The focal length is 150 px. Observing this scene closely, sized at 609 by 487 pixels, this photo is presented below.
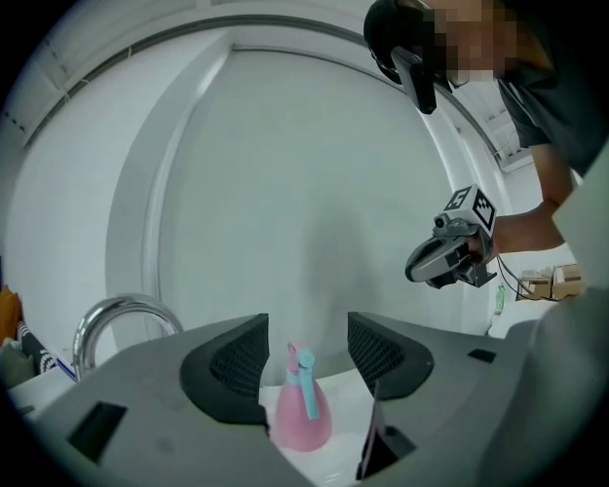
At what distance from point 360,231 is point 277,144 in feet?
1.417

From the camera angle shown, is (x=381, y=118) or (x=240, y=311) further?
(x=381, y=118)

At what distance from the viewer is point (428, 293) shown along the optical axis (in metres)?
0.530

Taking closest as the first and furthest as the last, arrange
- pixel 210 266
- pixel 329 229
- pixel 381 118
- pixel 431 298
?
pixel 210 266, pixel 329 229, pixel 431 298, pixel 381 118

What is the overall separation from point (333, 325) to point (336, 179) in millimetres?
507

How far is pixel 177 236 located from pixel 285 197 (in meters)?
0.354

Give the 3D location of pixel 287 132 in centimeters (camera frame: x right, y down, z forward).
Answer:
(-6.5, -42.5, 48.6)

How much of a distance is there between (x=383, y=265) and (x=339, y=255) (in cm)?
18.4

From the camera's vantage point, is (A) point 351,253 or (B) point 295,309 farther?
(A) point 351,253

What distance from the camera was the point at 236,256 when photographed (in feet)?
1.319

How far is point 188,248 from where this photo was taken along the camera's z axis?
370mm

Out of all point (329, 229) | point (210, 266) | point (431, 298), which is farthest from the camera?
point (431, 298)

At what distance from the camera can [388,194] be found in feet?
1.779

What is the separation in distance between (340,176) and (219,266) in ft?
1.648

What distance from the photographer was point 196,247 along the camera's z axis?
376 mm

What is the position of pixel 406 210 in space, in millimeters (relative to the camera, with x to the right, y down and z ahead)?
(444, -143, 555)

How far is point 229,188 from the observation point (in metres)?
0.419

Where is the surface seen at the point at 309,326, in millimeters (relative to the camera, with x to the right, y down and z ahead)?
(14, 262, 425)

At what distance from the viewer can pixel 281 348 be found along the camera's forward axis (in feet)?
1.300

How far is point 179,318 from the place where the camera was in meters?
0.334

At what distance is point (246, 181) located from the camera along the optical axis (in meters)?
0.433

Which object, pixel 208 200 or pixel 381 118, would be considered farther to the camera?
pixel 381 118

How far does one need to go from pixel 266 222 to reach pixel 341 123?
0.571 m
